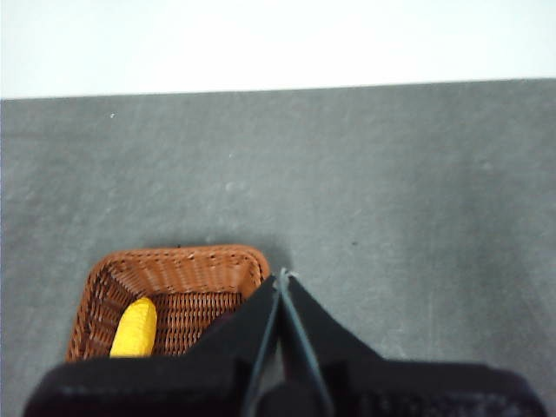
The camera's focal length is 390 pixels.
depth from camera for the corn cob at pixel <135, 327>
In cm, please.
39.7

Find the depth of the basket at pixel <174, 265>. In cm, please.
43.0

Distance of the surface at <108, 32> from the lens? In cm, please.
55.1

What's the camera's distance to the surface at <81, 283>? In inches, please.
18.7

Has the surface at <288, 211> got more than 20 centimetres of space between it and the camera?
yes

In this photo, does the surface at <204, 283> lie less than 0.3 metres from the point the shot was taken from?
no

